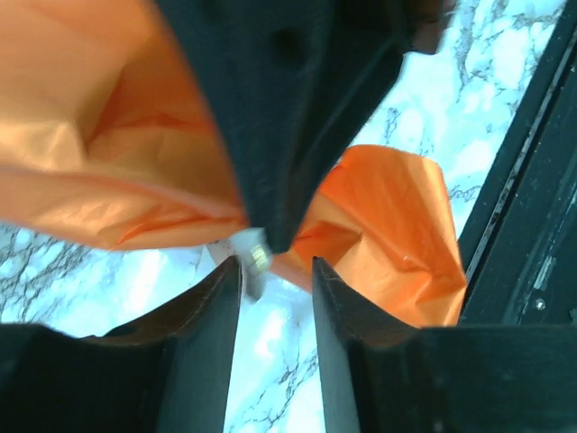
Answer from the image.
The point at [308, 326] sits 311 millimeters from the camera.
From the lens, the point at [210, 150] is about 155 millimeters away.
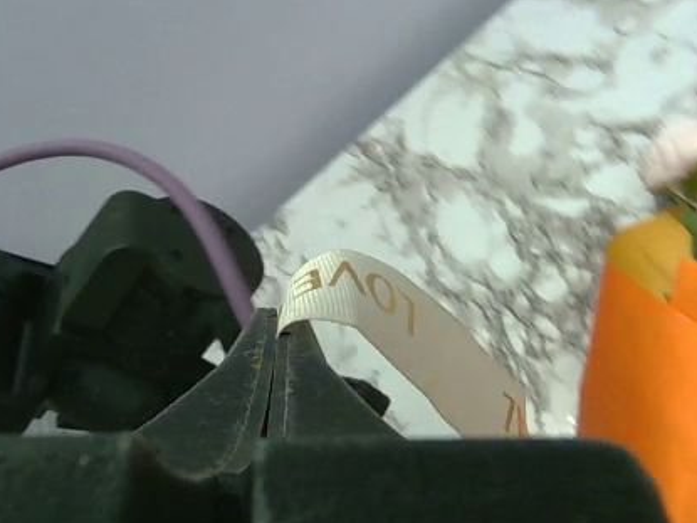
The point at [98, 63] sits 577 millimeters from the camera.
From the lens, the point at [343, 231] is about 627 millimeters away.
